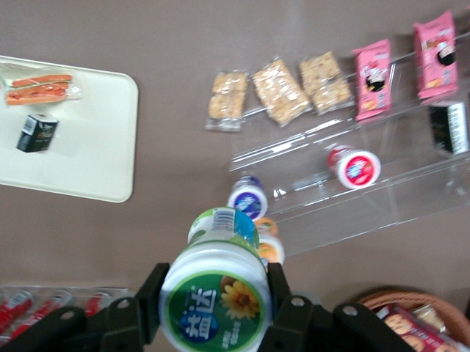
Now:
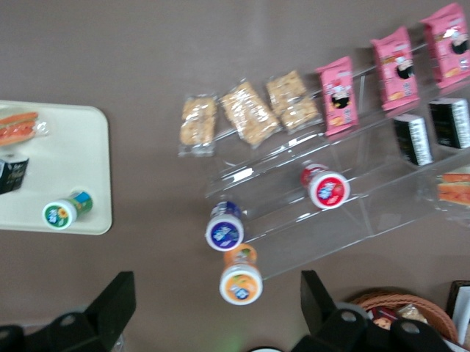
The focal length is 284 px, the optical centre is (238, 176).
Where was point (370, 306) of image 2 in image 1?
[385, 302]
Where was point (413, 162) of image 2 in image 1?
[447, 150]
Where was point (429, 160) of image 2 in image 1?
[466, 148]
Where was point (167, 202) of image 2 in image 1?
[188, 176]
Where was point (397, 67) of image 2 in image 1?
[438, 53]
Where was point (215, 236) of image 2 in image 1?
[238, 206]
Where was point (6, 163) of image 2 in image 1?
[37, 121]
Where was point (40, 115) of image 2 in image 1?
[74, 78]
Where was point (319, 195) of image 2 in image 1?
[347, 173]
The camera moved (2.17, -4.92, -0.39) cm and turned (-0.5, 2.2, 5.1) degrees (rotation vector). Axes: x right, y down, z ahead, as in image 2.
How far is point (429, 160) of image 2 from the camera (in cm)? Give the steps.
In image 1: (466, 148)
Lens distortion: small
Without the rotation = (466, 148) rotated by (0.5, -2.2, -5.1) degrees = (446, 127)
Parallax in y = 127 - 160 = -33 px
Pixels from centre = 127 - 176 = -49 px
Depth = (focal length * move down - pixels from centre * move ahead) / parallax = (284 * (-4.92) - (-49) * (-0.39)) / (-33) = (-1397.28 - 19.11) / (-33) = -1416.39 / (-33) = 42.9 cm
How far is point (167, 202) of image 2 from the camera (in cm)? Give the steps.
In image 1: (188, 176)
Lens distortion: small
Without the rotation = (188, 176) rotated by (0.5, -2.2, -5.1) degrees = (177, 178)
Parallax in y = 178 - 202 = -24 px
Pixels from centre = 178 - 176 = 2 px
Depth = (focal length * move down - pixels from centre * move ahead) / parallax = (284 * (-4.92) - 2 * (-0.39)) / (-24) = (-1397.28 - (-0.78)) / (-24) = -1396.5 / (-24) = 58.2 cm
